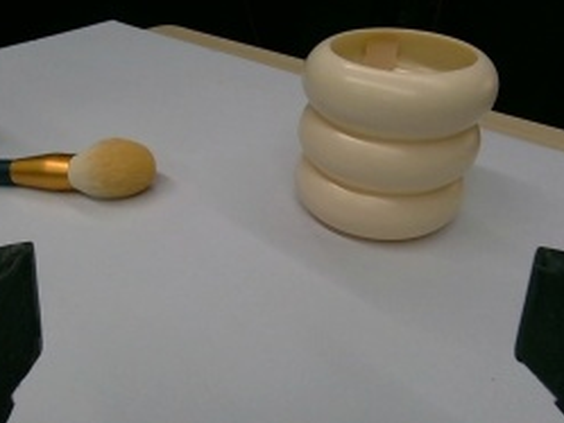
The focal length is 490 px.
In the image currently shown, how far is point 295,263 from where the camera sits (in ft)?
0.897

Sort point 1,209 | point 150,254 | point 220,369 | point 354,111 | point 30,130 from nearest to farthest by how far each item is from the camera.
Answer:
point 220,369
point 354,111
point 150,254
point 1,209
point 30,130

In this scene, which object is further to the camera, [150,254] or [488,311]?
[150,254]

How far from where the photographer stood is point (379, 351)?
22.7 centimetres

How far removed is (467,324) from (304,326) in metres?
0.077

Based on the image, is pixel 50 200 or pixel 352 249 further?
pixel 50 200

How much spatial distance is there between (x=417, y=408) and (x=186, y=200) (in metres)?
0.187

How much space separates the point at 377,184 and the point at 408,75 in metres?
0.057

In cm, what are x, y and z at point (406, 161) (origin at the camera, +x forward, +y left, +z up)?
(26.1, -6.3, 2.5)

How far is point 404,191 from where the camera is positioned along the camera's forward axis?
0.887 feet

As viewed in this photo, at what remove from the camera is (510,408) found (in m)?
0.207

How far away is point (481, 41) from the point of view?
163.1cm

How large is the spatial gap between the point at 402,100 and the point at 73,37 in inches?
20.40

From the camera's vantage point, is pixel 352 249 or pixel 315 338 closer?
pixel 315 338

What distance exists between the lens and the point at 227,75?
1.669 feet

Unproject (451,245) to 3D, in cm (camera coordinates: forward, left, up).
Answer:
(29.4, -9.6, -2.0)

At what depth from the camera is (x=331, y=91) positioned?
255 mm

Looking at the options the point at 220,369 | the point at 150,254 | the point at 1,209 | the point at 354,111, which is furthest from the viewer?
the point at 1,209

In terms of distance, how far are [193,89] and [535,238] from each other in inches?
12.60

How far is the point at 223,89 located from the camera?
47.8 cm

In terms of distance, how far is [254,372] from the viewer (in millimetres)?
213

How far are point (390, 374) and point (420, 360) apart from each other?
0.054 feet

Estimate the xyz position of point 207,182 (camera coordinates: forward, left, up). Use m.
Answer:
(0.338, 0.052, 0.020)
